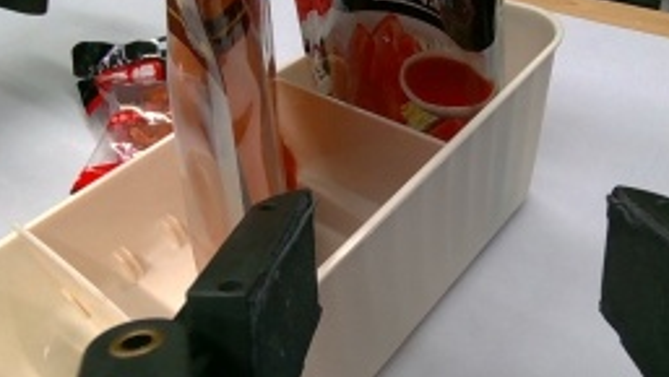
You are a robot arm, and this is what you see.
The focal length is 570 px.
pixel (553, 185) z-depth: 281 millimeters.
nearer the camera, pixel (269, 209) or pixel (160, 341): Pixel (160, 341).
depth of pixel (391, 349): 213 millimeters.
range to pixel (646, 48): 357 millimeters.
true distance pixel (53, 45) to pixel (553, 185): 410 millimeters.
depth of pixel (654, 22): 412 millimeters.
